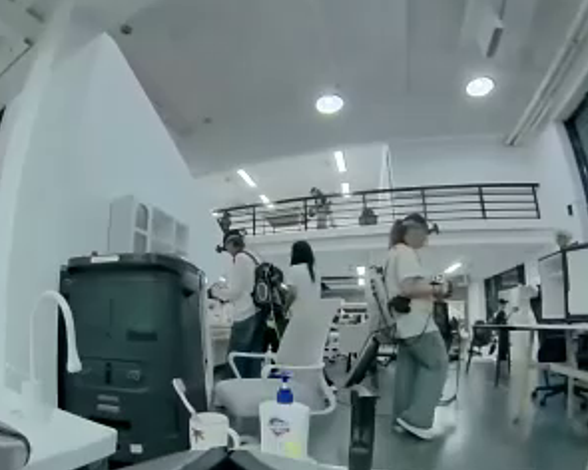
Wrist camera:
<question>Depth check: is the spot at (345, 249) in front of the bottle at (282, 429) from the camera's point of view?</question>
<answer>nope</answer>
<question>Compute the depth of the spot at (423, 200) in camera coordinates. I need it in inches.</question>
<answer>Estimated at 246.0 inches.</answer>
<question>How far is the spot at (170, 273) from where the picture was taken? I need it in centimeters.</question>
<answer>Looks like 110.9 centimeters.</answer>
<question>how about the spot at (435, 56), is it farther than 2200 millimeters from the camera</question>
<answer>yep</answer>
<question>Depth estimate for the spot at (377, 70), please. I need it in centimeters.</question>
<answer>551.4 centimeters.</answer>
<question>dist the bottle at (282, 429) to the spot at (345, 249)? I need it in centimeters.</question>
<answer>615.6 centimeters</answer>
